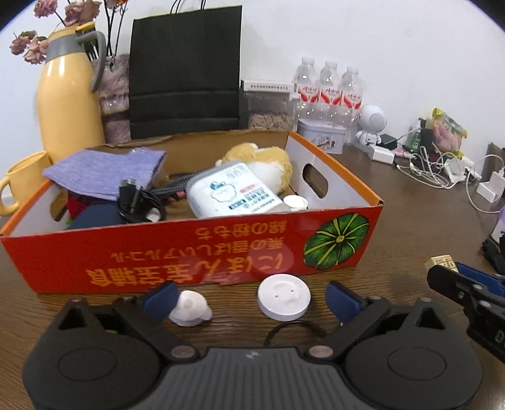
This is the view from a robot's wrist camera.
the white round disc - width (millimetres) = 41
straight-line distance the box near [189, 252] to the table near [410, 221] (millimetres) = 303
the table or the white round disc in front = white round disc
